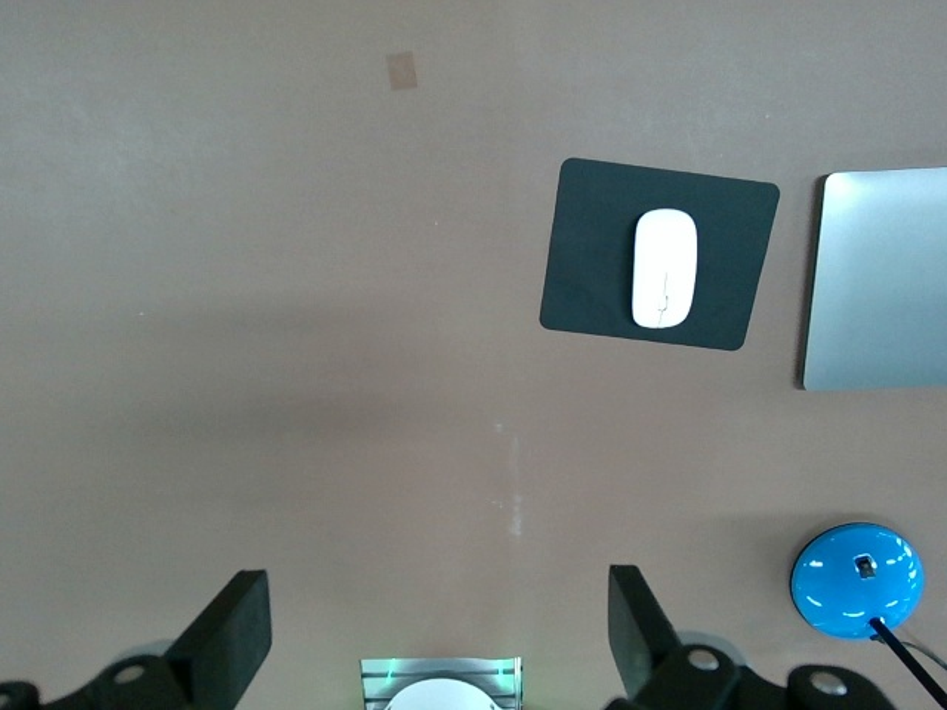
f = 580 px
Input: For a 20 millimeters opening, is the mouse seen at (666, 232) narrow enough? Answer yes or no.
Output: No
